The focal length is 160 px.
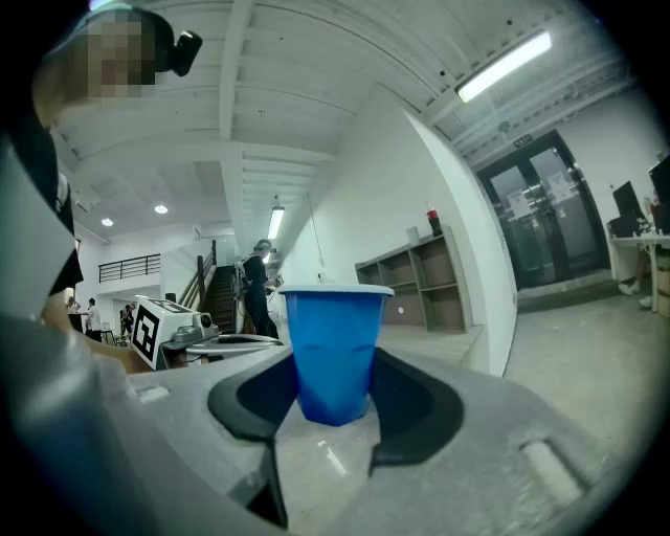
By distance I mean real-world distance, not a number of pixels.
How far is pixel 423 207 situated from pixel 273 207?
2.142 m

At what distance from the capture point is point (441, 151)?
1014mm

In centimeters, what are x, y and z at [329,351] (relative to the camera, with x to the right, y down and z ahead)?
(-0.3, 4.0, 7.2)

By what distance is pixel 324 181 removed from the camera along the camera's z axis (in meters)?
2.102

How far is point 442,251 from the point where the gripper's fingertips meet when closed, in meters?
1.044

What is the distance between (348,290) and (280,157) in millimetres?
2382

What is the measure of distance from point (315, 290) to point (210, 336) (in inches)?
7.60

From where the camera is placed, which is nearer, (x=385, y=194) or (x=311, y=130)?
(x=385, y=194)

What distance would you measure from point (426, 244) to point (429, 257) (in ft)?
0.340

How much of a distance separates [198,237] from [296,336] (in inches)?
197.55

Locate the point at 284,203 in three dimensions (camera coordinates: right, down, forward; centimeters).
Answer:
(-96.5, -121.1, 274.9)

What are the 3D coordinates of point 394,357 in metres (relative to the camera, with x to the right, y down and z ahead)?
(0.030, 0.046, 0.073)

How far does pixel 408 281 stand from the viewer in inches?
44.90

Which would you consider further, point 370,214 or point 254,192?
point 254,192

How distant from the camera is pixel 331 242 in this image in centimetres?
213.0

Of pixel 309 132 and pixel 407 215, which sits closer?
pixel 407 215

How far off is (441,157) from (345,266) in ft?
4.707

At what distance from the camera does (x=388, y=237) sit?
1.271 metres

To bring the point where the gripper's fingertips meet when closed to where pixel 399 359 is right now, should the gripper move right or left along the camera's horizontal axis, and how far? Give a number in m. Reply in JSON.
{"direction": "right", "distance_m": 0.038}

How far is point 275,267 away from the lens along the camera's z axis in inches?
205.15

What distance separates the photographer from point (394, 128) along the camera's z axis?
1001 millimetres

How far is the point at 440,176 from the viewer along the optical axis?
2.663 ft

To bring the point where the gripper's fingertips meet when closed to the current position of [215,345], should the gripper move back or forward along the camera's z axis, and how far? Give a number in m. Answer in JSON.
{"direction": "forward", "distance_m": 0.034}

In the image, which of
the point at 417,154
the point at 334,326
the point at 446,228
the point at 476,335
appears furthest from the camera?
the point at 417,154

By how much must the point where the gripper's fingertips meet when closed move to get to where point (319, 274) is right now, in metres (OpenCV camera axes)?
(-0.217, 0.033, 2.058)

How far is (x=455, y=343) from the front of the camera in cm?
63.1

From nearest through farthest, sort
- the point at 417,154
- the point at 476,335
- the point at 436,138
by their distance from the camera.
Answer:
1. the point at 476,335
2. the point at 417,154
3. the point at 436,138
